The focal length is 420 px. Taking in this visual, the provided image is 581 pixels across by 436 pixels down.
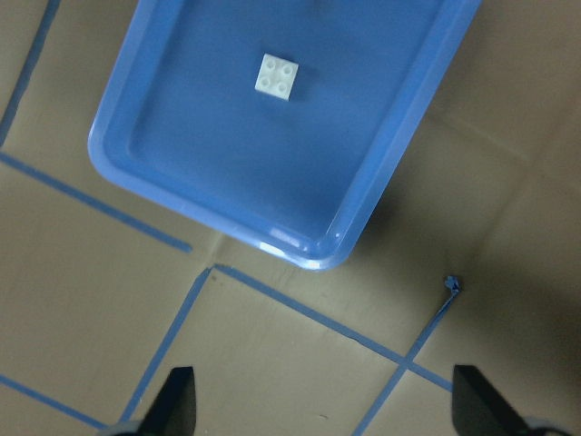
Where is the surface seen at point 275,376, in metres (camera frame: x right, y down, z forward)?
(-0.019, 0.173, 0.464)

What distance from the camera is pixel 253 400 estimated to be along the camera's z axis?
0.470 meters

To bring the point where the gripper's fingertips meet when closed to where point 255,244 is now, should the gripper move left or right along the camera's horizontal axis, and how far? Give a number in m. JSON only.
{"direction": "left", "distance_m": 0.048}

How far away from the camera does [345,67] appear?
396 mm

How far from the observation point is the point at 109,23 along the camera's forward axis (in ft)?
1.278

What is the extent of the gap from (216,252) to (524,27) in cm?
36.6

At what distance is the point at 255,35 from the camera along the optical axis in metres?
0.390

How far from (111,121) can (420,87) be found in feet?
0.911

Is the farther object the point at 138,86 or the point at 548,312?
the point at 548,312

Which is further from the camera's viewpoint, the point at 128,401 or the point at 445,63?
the point at 128,401

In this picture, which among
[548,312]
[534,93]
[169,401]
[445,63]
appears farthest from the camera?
[548,312]

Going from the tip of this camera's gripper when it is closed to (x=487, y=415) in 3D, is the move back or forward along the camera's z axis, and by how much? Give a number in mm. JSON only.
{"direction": "back", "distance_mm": 41}

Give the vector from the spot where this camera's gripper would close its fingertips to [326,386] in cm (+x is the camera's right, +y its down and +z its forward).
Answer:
(2.5, 12.7, 30.6)

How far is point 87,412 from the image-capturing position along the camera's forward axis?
0.474 m

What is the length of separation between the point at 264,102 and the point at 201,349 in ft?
0.882

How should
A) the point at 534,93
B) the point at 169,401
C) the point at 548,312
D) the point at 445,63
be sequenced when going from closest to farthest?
the point at 169,401 < the point at 445,63 < the point at 534,93 < the point at 548,312

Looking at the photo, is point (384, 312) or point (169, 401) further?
point (384, 312)

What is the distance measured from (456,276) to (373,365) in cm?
13.1

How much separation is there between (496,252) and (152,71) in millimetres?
384

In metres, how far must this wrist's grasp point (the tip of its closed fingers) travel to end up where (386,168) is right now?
0.262

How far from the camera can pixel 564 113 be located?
40.6 cm

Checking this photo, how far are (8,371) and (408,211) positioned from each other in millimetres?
468

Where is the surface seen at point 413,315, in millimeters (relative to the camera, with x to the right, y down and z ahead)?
(129, 102, 449)

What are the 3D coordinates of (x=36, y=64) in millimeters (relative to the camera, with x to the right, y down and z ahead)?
(-242, -147, 397)

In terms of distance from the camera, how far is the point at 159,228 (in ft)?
1.409

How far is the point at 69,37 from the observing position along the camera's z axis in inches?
15.43

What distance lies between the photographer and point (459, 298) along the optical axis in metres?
0.445
